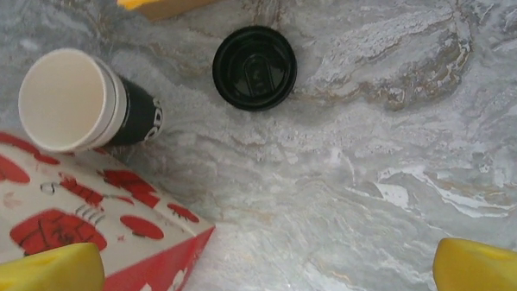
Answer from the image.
Q: Will the fingertips go beyond the open paper cup if the gripper is pushed forward 12 cm? Format: JSON
A: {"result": false}
Q: State which way the open paper cup must move sideways for it to be horizontally centred in the photo. Format: JSON
A: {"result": "right"}
Q: Relative to the loose black lid near 253,67, where is the open paper cup near 67,98 along the camera's left/right, up/down and forward/back axes? Give it in centimeters. Positive means right and down and forward. Format: JSON
A: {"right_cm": -16.2, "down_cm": 4.0, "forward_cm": -7.2}
